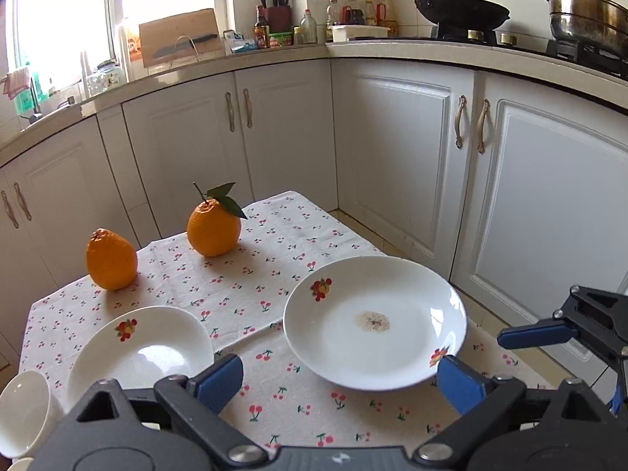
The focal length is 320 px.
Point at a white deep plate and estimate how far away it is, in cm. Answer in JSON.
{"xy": [386, 320], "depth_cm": 34.8}
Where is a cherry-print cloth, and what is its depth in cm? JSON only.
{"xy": [236, 292], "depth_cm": 39.8}
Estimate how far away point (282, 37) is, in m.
1.115
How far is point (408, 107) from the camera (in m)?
0.849
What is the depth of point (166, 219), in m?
1.017
